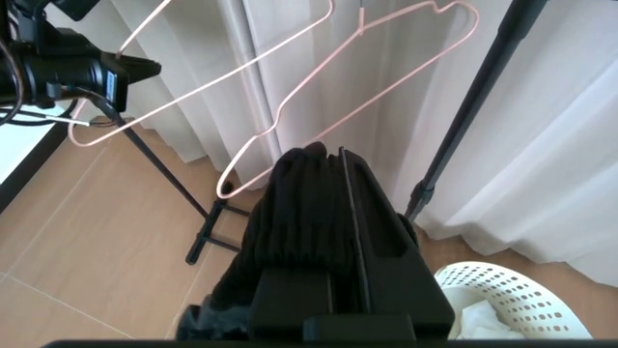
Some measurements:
Tell me: the spot at (x=594, y=266) or the spot at (x=381, y=146), which is nearer the camera? Reply in plain English.
Answer: The spot at (x=381, y=146) is closer.
Distance of the spot at (x=154, y=87) from camera < 2000 mm? (Y/N)
Answer: Y
How far back is the spot at (x=178, y=138) relative to the spot at (x=517, y=316), as seen by the camera? A rough figure will do. Reply in plain English.
Answer: The gap is 332 mm.
